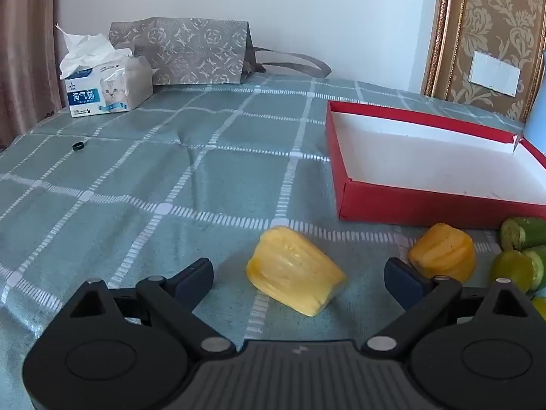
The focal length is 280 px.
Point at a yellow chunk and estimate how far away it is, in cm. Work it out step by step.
Pixel: (286, 266)
Edge pixels: (256, 247), (333, 295)
Size in pixels = √((333 - 256)² + (295 - 247)²) = 91 px
Actual size ≈ 4.6 cm
Depth = focal length × actual size / size in pixels = 280 × 4.6 / 91 = 14.2 cm
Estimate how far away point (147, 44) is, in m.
0.411
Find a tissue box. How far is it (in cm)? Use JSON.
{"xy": [118, 85], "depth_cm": 33.5}
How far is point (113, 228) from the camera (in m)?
0.176
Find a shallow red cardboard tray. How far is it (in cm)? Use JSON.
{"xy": [402, 167], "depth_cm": 27.7}
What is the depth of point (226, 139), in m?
0.298
